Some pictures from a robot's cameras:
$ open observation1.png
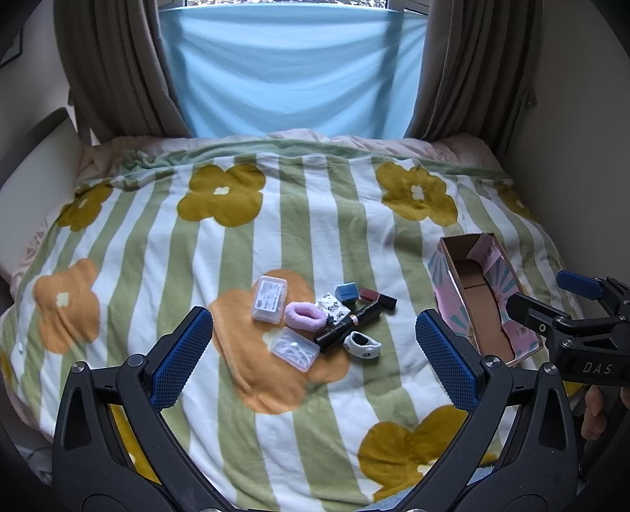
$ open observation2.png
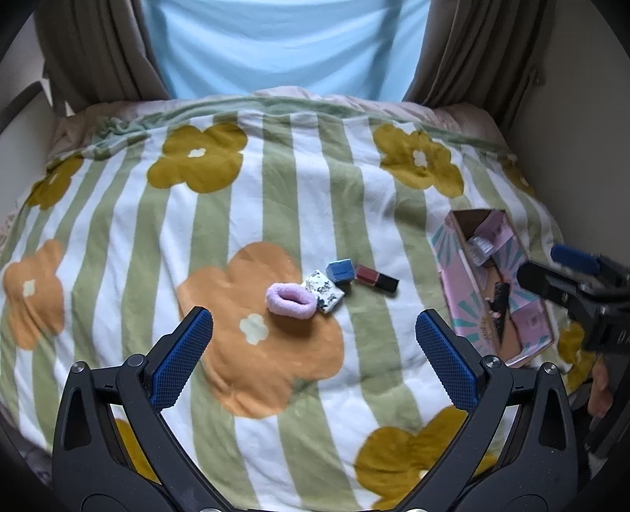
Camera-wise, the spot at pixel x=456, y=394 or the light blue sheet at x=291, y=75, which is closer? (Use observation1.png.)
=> Should be the spot at pixel x=456, y=394.
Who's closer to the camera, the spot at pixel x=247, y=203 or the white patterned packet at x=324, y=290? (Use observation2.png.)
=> The nearer one is the white patterned packet at x=324, y=290.
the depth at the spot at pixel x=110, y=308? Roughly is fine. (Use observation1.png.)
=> Approximately 392 mm.
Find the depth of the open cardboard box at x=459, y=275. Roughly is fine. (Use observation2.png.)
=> Depth: 392 mm.
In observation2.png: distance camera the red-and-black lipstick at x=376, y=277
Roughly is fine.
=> It's about 420 mm away.
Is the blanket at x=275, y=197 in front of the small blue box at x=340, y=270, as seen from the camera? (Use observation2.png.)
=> no
